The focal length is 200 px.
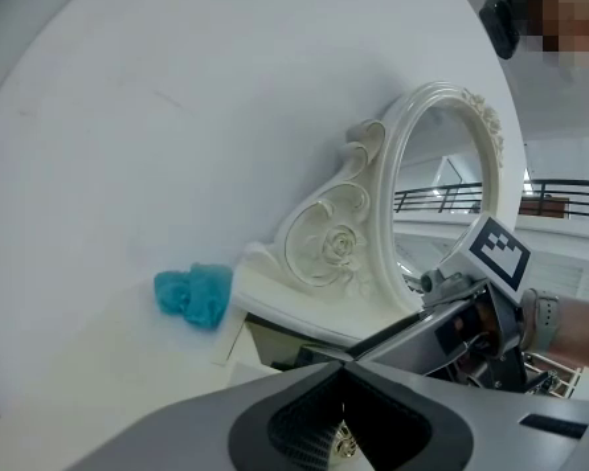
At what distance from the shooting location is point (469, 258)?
0.361ft

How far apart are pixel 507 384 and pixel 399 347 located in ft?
0.341

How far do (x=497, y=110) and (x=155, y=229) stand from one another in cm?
96.6

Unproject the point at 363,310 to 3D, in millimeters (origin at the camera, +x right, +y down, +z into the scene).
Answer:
(130, 144, 350)

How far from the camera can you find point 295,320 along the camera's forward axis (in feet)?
0.567

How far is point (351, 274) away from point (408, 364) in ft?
0.755

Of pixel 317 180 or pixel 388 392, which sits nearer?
pixel 388 392

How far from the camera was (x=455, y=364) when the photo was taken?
0.103 m

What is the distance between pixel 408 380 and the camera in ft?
0.207

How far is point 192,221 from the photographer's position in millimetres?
299

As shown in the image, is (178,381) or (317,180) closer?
(178,381)

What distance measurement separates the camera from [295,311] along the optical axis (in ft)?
0.641

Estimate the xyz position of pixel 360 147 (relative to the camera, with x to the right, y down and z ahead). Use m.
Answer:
(0.103, -0.149, 0.311)

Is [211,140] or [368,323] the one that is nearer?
[211,140]

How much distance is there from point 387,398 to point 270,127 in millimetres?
370

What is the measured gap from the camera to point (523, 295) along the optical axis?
8.1 cm

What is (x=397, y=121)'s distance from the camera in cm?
33.0

